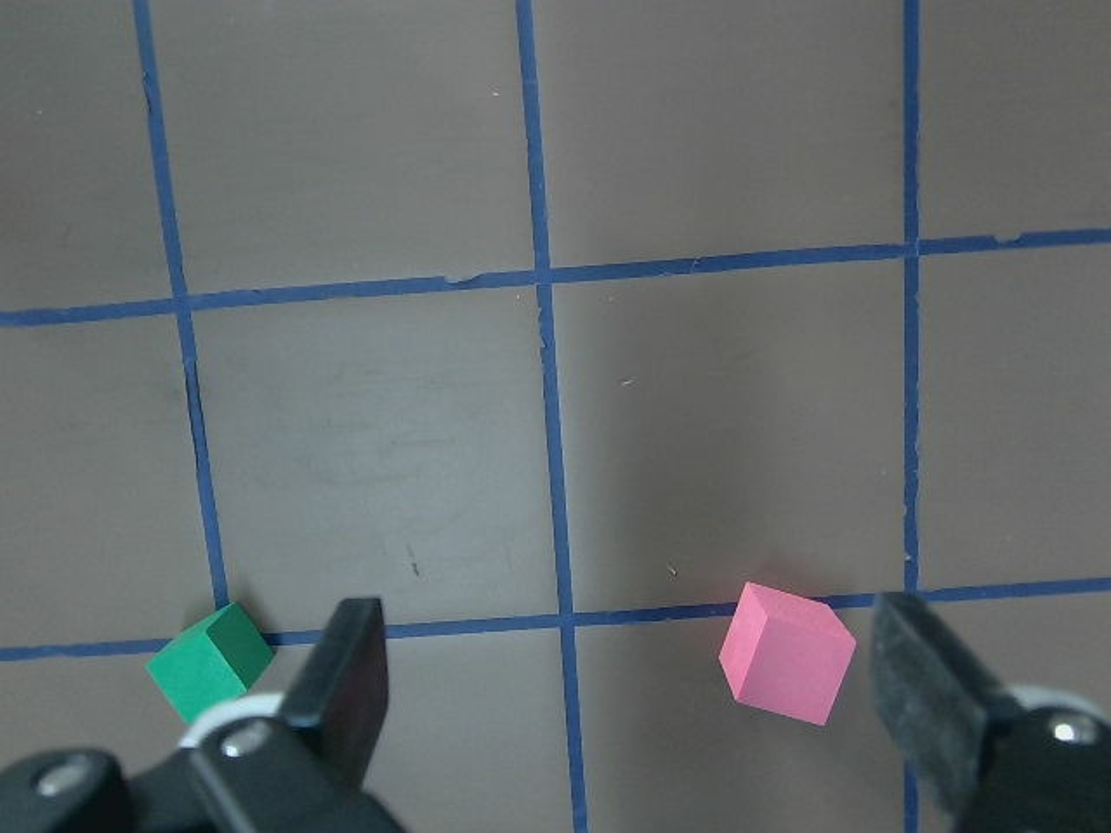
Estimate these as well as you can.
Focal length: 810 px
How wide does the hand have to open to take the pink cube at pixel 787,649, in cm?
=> approx. 8 cm
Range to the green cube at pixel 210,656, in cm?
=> approx. 52 cm
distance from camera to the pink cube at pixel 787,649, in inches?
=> approx. 20 in
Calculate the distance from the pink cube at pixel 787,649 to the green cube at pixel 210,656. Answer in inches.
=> approx. 14 in
